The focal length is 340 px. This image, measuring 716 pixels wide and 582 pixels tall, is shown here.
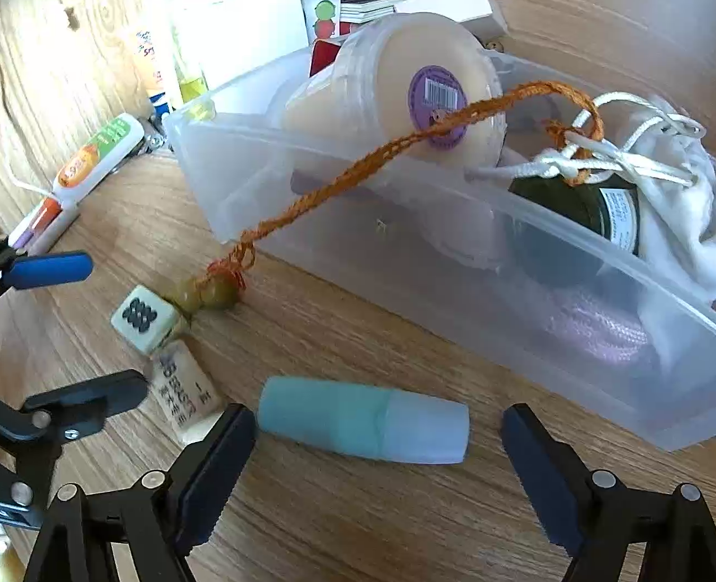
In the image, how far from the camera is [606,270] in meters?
0.061

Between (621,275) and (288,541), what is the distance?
12.4 cm

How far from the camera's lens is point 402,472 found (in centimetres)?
10.3

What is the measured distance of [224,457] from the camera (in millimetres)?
82

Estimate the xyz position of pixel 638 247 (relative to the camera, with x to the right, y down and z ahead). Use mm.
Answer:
(90, -16, 82)

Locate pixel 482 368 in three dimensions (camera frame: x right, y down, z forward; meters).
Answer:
(0.048, 0.029, 0.123)

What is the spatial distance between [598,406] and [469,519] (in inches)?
2.57

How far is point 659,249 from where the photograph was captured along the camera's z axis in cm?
7.8

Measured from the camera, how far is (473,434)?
10.8cm

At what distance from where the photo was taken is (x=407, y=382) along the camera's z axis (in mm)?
123

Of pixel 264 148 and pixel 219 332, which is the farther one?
pixel 219 332

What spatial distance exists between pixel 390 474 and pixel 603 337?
0.081m

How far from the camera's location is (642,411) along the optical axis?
0.085m

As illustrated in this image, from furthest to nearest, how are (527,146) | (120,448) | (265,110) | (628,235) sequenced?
1. (527,146)
2. (265,110)
3. (120,448)
4. (628,235)

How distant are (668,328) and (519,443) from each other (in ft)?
0.186

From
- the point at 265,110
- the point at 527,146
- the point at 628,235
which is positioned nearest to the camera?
the point at 628,235

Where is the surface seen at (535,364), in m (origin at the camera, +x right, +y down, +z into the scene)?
(0.063, 0.026, 0.108)

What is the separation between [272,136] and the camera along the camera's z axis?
0.093 meters

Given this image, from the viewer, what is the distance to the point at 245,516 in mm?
95

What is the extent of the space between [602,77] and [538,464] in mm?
311

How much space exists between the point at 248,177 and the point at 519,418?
0.124 metres

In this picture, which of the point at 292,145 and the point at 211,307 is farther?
the point at 211,307
